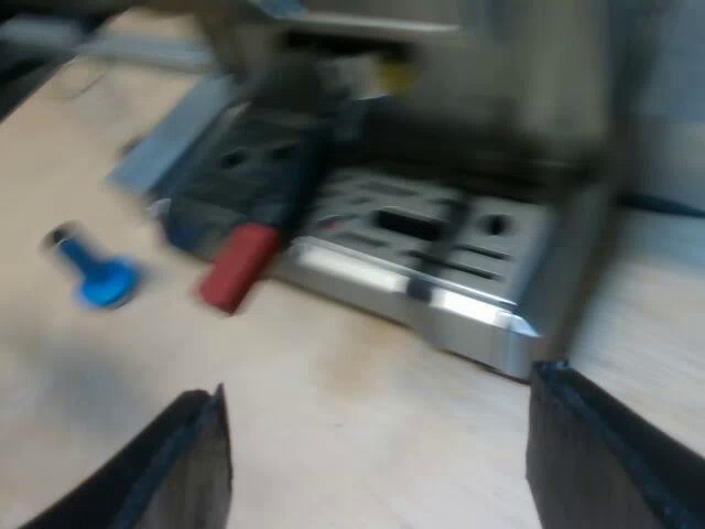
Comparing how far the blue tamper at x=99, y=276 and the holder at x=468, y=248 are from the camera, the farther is the blue tamper.
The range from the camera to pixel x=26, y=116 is 759 mm.
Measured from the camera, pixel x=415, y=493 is 390 mm away.
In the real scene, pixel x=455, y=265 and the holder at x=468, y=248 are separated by 14 mm, point to point.
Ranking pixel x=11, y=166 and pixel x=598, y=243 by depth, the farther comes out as pixel x=11, y=166.
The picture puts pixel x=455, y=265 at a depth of 412 mm.
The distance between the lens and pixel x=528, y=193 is 432 mm.
